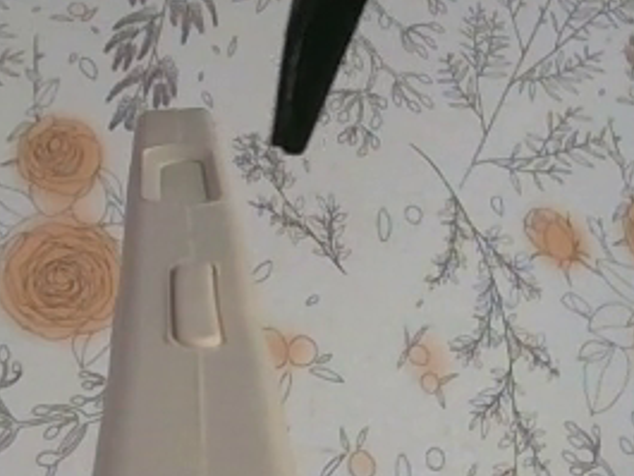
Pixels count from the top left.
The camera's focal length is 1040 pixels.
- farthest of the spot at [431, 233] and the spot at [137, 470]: spot at [431, 233]
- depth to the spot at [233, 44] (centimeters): 35
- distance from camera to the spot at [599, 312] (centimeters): 35
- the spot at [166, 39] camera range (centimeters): 35
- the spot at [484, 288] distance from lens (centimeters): 34
